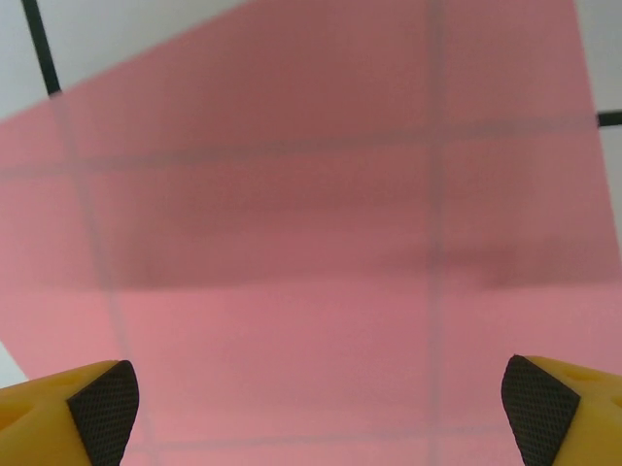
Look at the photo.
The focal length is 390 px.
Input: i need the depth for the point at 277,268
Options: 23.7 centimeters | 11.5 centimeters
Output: 11.5 centimeters
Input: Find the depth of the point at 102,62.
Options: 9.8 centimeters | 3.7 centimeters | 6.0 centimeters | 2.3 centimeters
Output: 9.8 centimeters
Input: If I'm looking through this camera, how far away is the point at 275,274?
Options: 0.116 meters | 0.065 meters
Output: 0.116 meters
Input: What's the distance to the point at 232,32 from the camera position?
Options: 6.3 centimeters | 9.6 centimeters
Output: 9.6 centimeters
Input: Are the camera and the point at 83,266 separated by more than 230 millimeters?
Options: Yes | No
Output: No
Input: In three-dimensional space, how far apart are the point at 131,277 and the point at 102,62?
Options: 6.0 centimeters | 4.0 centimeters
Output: 6.0 centimeters
